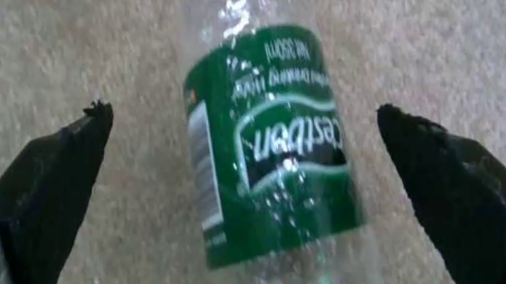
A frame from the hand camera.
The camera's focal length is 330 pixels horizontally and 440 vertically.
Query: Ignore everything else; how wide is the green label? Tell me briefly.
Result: Just about 5.1 cm.
